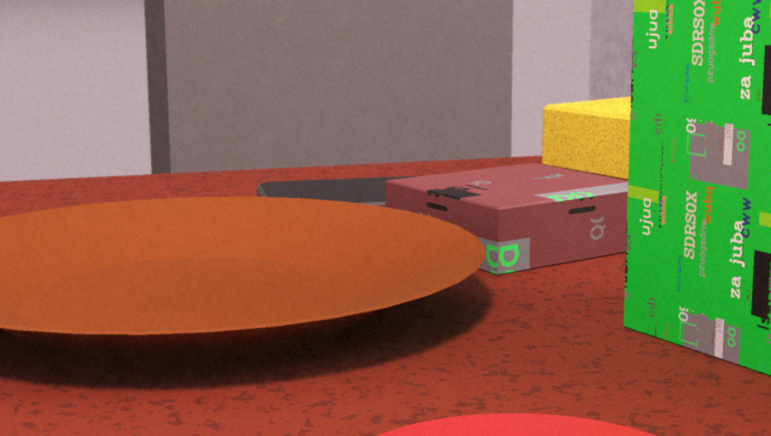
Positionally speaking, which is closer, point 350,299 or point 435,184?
point 350,299

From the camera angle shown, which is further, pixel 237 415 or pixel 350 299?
pixel 350 299

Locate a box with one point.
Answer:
(524, 213)

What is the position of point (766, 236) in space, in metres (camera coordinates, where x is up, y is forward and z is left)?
(-0.005, 0.370, -0.109)

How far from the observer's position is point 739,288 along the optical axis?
1.249 ft

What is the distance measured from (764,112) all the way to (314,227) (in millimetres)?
212

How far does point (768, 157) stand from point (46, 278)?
0.860 feet

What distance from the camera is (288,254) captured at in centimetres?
50.9

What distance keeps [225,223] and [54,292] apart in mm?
93

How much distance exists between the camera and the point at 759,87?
0.37 meters

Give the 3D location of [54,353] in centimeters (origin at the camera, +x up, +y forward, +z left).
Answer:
(-4.2, 40.2, 10.3)

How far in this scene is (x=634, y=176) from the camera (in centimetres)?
41.3

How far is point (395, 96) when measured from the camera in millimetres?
1618

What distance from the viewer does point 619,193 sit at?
1.723 feet

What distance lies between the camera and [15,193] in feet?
2.22

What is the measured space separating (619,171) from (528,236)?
0.18 meters

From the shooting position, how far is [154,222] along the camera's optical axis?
0.53m

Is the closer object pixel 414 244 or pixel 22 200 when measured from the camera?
pixel 414 244
